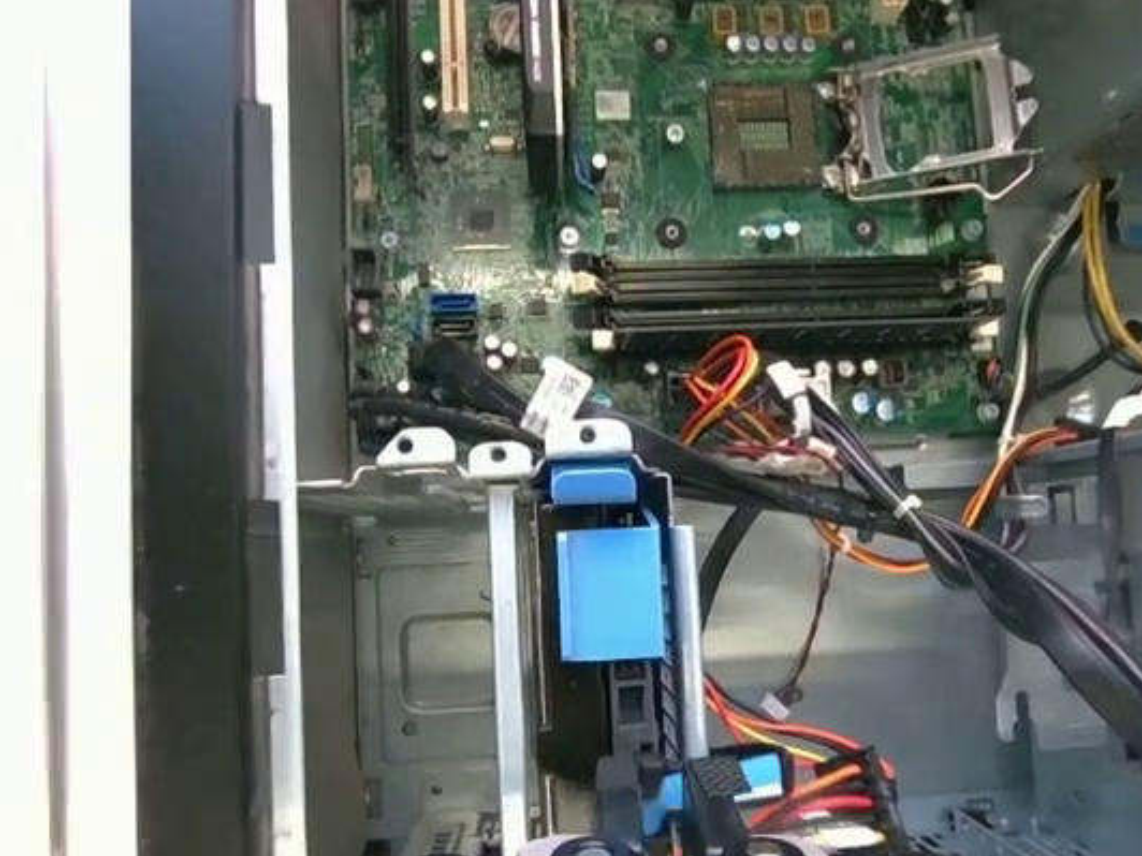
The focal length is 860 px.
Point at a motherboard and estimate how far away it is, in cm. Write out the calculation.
Pixel: (602, 138)
Endpoints: (348, 192), (971, 192)
Size in the image = 971 - 348 = 623 px
Real size: about 23.3 cm
Depth = focal length * real size / size in the image = 860 * 23.3 / 623 = 32.2 cm
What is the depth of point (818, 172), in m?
0.327
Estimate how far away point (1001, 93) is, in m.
0.313
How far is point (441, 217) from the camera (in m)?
0.316
